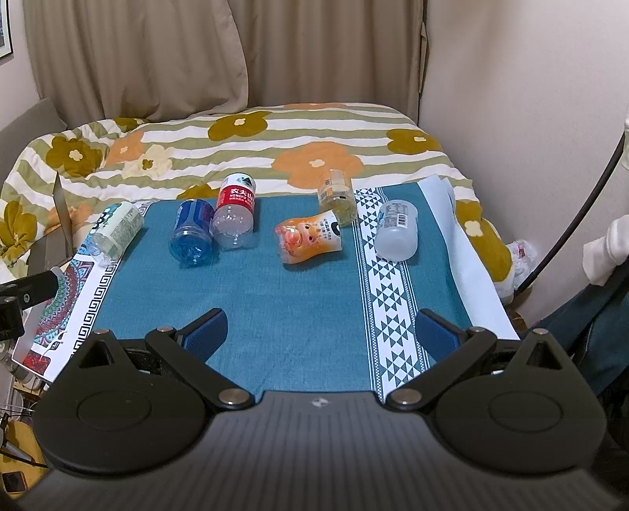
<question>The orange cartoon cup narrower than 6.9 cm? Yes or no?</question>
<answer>yes</answer>
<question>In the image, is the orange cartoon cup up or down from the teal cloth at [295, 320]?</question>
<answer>up</answer>
